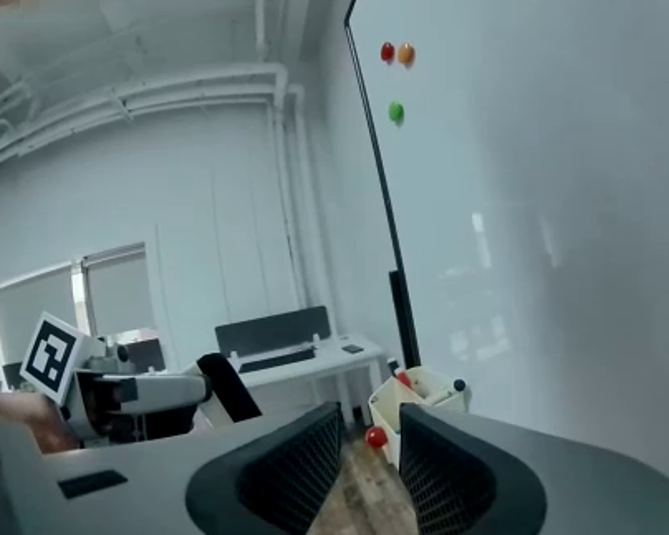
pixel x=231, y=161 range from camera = 1.980 metres.
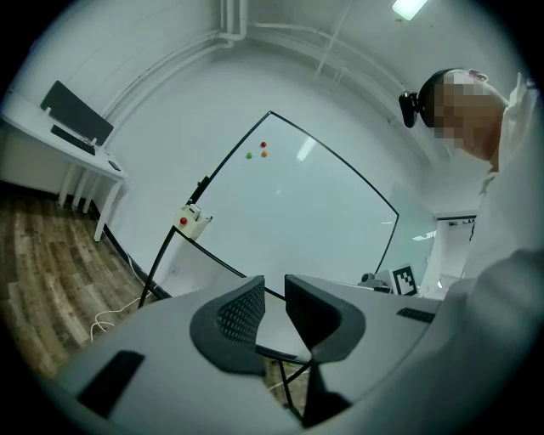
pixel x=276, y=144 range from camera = 0.679 metres.
